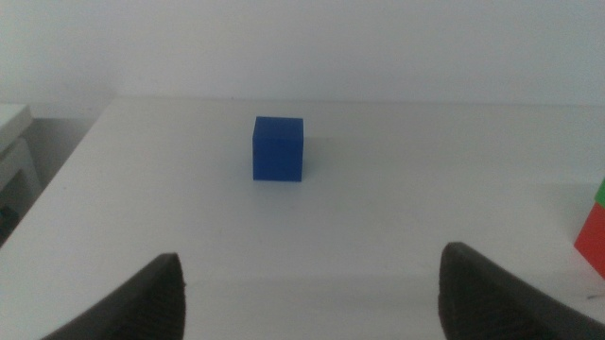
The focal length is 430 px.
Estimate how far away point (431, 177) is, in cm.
46.5
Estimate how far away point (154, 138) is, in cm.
51.3
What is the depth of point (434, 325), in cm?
29.8
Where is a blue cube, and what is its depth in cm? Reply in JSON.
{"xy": [278, 137], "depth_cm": 41.3}
